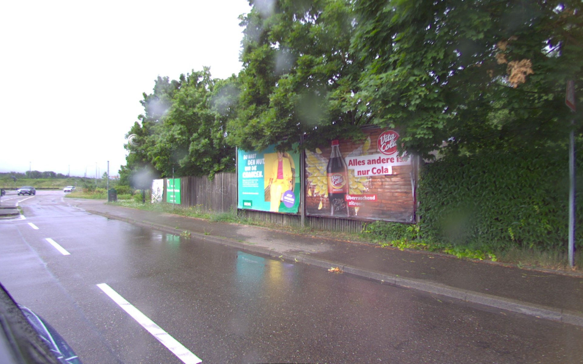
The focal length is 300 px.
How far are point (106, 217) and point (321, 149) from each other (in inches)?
517

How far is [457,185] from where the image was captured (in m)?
6.70

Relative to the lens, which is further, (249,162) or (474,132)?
(249,162)

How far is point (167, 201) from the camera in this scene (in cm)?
1708

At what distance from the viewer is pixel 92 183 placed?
63.6m

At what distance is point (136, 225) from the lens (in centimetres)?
1283

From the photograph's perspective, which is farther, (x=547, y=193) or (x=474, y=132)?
(x=474, y=132)

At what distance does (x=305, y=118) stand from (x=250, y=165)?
4632 mm

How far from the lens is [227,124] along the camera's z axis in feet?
46.6

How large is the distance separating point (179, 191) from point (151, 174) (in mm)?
6479

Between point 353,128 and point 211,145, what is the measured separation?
362 inches

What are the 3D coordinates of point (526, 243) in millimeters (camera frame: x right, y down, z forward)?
(4610, 1178, 5834)

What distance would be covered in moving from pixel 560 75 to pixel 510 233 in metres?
3.37

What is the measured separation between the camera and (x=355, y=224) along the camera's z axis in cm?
872

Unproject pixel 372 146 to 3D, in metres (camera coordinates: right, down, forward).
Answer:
(2.31, -0.90, 8.22)

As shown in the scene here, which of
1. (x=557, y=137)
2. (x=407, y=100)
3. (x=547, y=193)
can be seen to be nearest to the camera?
(x=407, y=100)

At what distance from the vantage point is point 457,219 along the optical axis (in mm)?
6680

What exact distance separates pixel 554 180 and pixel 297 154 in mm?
6515

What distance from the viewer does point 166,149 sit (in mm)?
14949

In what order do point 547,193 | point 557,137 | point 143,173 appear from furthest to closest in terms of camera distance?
point 143,173
point 557,137
point 547,193

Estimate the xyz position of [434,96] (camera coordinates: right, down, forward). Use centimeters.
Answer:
(220, -122, 453)

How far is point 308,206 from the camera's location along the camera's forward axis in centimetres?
975

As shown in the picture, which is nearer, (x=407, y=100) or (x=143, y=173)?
(x=407, y=100)
